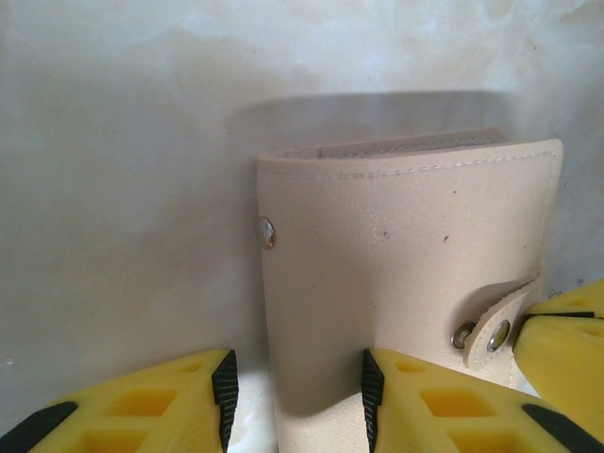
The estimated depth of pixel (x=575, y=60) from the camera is four inches.
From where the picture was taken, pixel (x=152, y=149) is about three inches away.
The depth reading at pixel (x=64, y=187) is three inches.
